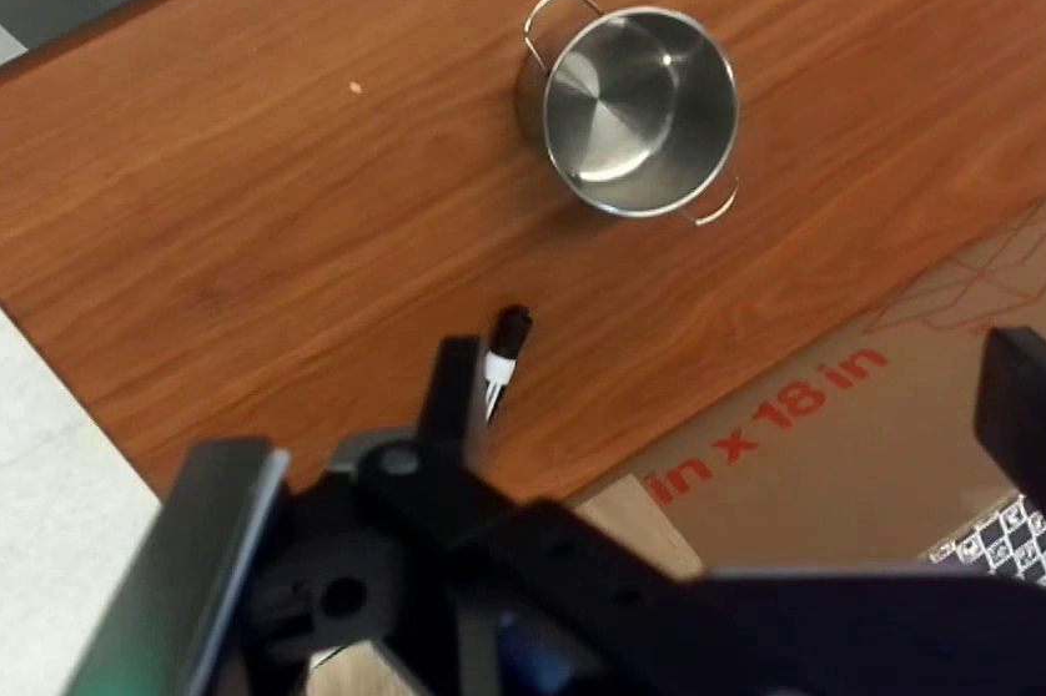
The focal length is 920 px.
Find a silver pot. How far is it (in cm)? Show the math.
Pixel: (639, 115)
Endpoints: (626, 8), (651, 216)
Size in pixels = √((651 - 626)² + (216 - 8)²) = 209 px
Actual size ≈ 9.8 cm
Depth = focal length × actual size / size in pixels = 920 × 9.8 / 209 = 43.1 cm
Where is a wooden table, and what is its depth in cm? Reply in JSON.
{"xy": [277, 181], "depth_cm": 43.1}
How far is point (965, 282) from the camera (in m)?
0.538
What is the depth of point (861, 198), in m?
0.528
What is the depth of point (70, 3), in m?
0.480
